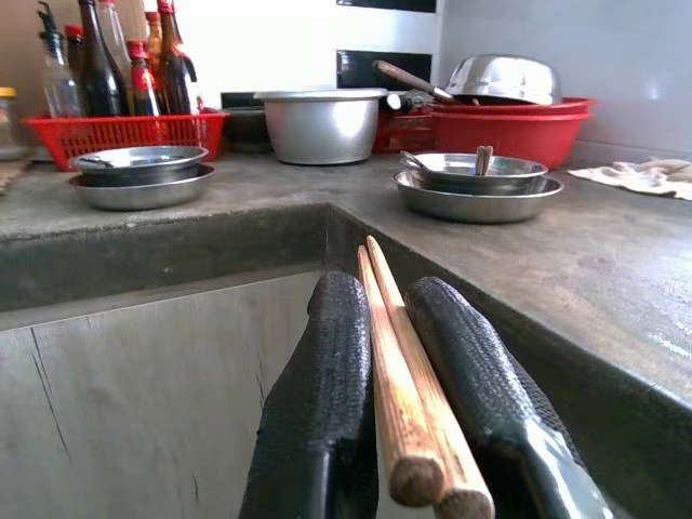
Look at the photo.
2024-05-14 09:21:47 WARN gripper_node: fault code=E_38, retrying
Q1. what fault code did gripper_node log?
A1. It logged fault code E_38.

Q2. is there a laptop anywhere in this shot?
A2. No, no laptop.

Q3. Tell me the distance from the viewpoint to the spot at pixel (100, 92). I need it in m.
A3. 0.716 metres.

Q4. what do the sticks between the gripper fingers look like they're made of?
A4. They look like wood.

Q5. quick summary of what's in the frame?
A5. A black gripper holds two wooden sticks in front of a grey counter with metal bowls and plates, a metal pot, red plastic containers, bottles and a white cloth.

Q6. Verify: the chopsticks located at (391, 336) has smaller depth from the camera than the spot at pixel (661, 396).
A6. Yes.

Q7. Range to the spot at pixel (457, 31) in m?
A7. 1.058 metres.

Q8. Depth estimate for the spot at pixel (88, 371), please. I need it in m.
A8. 0.481 metres.

